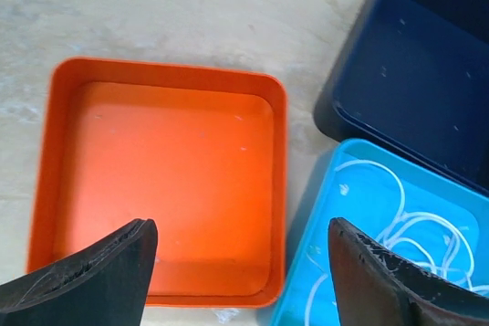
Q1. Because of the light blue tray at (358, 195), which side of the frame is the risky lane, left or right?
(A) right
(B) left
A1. (A) right

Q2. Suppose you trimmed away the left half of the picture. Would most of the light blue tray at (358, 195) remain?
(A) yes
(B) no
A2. (A) yes

